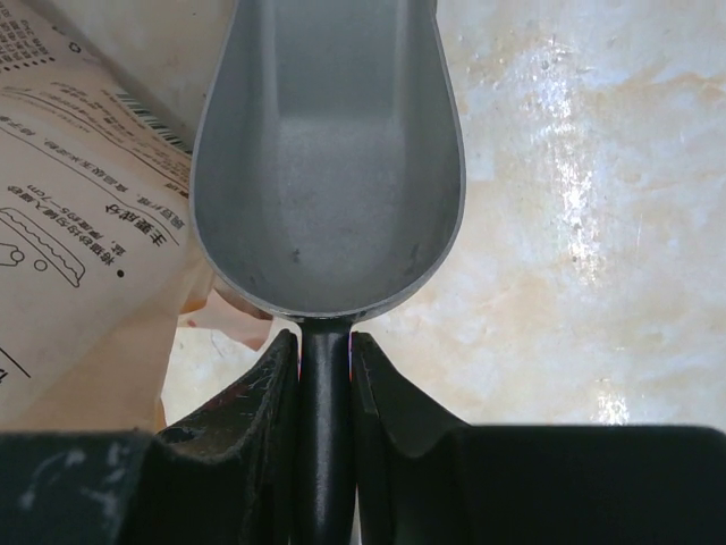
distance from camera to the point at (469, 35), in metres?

~0.192 m

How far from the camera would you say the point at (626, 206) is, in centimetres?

~20.8 cm

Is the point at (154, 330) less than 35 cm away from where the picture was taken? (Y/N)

Y

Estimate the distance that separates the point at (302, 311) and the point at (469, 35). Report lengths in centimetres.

~13.4 cm

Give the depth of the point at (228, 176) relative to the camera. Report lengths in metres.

~0.149 m

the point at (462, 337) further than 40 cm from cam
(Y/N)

N

